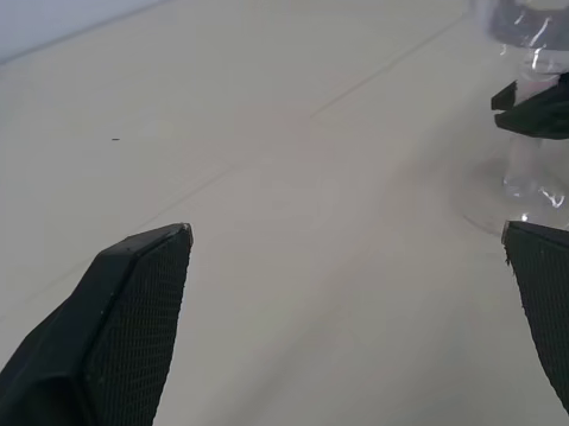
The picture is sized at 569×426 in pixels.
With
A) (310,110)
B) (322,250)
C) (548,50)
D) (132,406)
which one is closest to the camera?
(132,406)

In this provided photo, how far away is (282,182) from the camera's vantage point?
30.1cm

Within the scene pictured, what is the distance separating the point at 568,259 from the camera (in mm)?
76

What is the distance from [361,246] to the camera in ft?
0.816

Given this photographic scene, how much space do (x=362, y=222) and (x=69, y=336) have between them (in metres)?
0.212

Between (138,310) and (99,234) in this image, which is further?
(99,234)

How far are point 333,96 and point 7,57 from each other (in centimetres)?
41.6

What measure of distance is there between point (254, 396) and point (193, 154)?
0.197m

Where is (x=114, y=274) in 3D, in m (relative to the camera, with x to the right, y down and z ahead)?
(-0.026, 0.009, 0.073)

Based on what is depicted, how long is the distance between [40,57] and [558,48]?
54.5 centimetres

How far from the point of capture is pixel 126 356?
7.0 centimetres

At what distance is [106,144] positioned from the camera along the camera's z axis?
369mm

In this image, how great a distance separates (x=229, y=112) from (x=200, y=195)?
0.347ft

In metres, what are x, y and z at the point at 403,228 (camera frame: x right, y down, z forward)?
(0.065, 0.008, 0.254)

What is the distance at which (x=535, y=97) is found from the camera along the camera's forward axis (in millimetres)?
203

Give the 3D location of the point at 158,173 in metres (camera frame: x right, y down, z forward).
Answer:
(-0.087, -0.027, 0.328)

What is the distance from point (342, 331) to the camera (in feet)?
0.691

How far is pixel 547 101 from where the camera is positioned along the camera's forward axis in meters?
0.197

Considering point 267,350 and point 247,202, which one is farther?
point 247,202

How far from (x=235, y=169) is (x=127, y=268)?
0.248 meters

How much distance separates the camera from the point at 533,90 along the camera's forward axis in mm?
203

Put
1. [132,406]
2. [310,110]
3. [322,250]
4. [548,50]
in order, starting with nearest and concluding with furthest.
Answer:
1. [132,406]
2. [548,50]
3. [322,250]
4. [310,110]

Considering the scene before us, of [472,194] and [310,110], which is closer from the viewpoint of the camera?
[472,194]
